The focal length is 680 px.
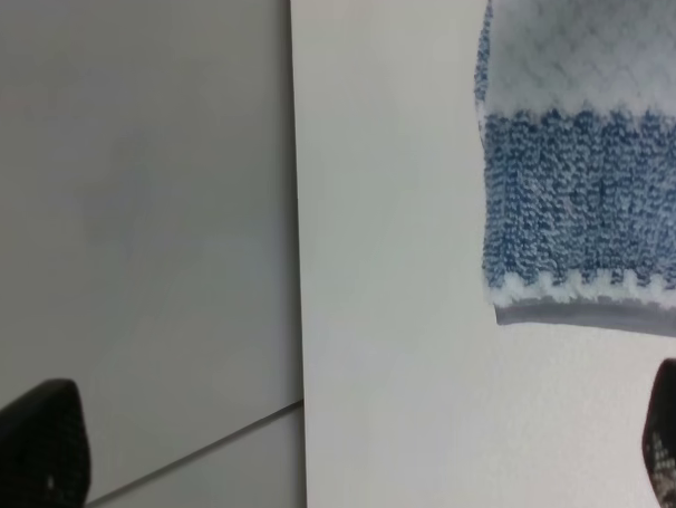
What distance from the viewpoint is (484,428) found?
0.263 meters

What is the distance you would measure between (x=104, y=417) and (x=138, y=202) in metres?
0.084

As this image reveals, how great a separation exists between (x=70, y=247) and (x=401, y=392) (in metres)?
0.143

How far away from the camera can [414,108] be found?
251 millimetres

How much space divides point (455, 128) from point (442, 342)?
8.3cm

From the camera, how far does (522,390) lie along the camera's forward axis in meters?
0.248

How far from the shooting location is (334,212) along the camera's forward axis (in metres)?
0.289

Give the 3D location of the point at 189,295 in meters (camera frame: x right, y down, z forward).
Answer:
(-0.062, 0.017, 0.284)

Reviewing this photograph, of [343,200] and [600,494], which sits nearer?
[600,494]

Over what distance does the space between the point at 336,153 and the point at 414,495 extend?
150mm

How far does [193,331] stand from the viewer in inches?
11.35

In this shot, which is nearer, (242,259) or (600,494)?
(600,494)

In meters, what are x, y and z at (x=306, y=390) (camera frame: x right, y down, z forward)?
(-0.015, 0.065, 0.327)

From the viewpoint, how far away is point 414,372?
0.280 metres

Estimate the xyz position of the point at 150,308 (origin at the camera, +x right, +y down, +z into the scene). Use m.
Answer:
(-0.075, 0.022, 0.273)

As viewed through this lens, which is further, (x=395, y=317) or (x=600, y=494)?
(x=395, y=317)

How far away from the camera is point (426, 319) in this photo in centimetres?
26.9

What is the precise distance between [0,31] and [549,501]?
247mm

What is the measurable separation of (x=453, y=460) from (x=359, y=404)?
0.049m

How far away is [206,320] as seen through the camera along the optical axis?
0.293m

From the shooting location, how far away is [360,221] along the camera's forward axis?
280 millimetres
